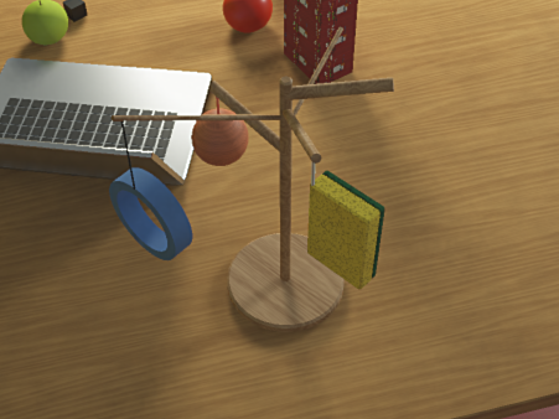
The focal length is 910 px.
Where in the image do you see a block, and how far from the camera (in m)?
(74,8), 1.480 m

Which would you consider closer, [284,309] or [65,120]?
[284,309]

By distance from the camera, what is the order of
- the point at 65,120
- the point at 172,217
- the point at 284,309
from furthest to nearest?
the point at 65,120 → the point at 284,309 → the point at 172,217

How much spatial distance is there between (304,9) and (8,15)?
0.534 meters

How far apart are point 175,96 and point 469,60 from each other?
461 millimetres

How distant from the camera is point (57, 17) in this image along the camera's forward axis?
4.655 feet

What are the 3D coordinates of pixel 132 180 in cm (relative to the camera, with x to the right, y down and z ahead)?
(-14.3, -2.8, 87.2)

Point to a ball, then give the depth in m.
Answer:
(220,139), 1.012 m

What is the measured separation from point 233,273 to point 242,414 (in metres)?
0.189

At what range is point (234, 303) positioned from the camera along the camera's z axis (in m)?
1.122

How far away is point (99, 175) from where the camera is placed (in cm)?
125.1

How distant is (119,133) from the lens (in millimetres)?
1311

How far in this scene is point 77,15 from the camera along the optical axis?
4.899ft

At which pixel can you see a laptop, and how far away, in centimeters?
[78,119], 132.9 centimeters

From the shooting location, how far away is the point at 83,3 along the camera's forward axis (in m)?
1.487

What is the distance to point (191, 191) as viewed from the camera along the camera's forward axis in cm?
125.5

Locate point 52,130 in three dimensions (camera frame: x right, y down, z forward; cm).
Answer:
(-33.3, -11.6, 131.5)

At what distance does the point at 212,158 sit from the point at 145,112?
0.349 meters

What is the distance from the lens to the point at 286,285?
44.71 inches

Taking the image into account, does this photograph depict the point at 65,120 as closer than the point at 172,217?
No
